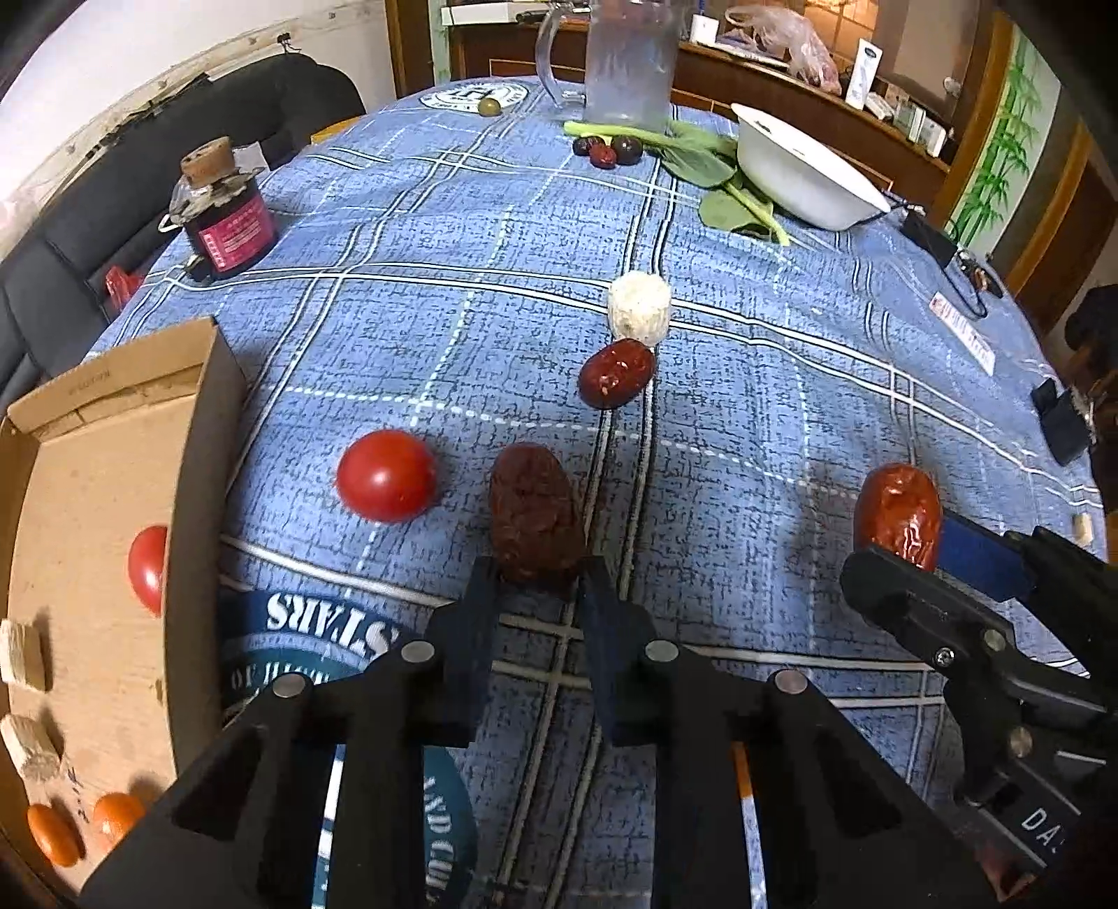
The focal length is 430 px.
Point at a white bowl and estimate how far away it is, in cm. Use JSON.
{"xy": [794, 168], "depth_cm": 20.9}
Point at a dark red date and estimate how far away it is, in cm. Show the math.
Location: (622, 367)
Endpoints: (595, 353), (637, 395)
Size in pixels = √((637 − 595)² + (395 − 353)²) = 59 px
Actual size ≈ 2.2 cm
Depth = focal length × actual size / size in pixels = 430 × 2.2 / 59 = 16.0 cm
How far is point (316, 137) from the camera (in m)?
0.713
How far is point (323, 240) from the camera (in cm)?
21.7
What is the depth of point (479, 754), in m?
0.102
